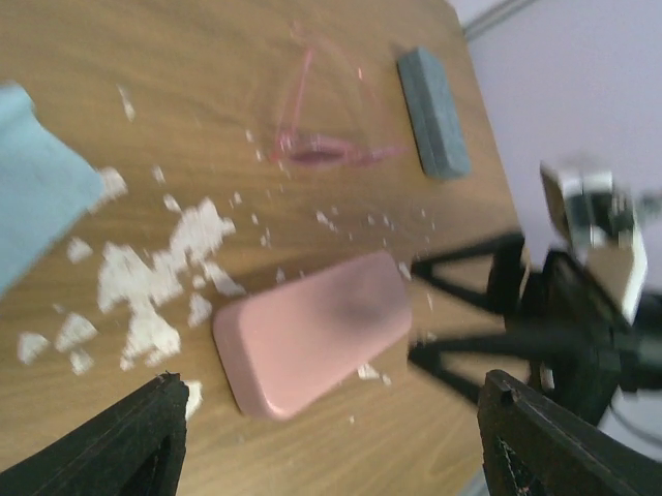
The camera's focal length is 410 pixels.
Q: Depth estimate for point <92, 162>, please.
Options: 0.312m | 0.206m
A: 0.206m
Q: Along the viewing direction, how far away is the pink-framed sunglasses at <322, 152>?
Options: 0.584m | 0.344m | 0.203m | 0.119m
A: 0.344m
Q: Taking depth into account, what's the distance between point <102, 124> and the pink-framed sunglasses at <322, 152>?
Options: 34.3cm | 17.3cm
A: 17.3cm
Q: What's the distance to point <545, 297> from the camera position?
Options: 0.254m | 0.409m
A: 0.254m
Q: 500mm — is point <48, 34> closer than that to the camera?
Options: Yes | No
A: Yes
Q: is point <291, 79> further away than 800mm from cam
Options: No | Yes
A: No
